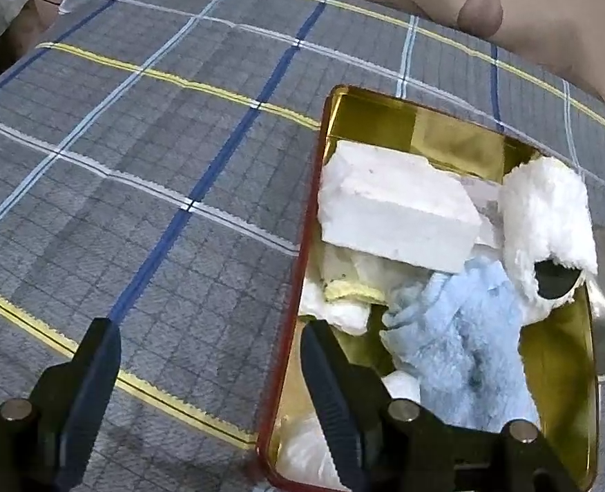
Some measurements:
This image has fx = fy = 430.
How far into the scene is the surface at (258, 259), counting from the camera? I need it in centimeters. 24 centimeters
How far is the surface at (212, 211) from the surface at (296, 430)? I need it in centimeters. 14 centimeters
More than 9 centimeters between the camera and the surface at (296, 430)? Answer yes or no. Yes
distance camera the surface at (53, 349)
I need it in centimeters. 18 centimeters
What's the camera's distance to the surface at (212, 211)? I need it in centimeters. 25 centimeters
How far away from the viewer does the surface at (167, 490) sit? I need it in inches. 6 inches
